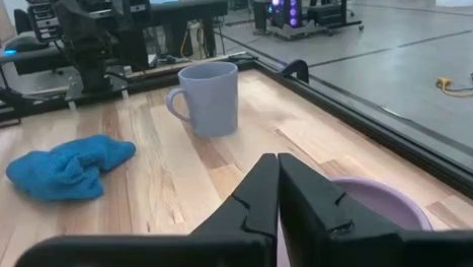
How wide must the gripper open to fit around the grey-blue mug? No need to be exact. Approximately 0.10 meters.
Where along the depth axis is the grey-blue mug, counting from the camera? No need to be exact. Approximately 0.48 meters.
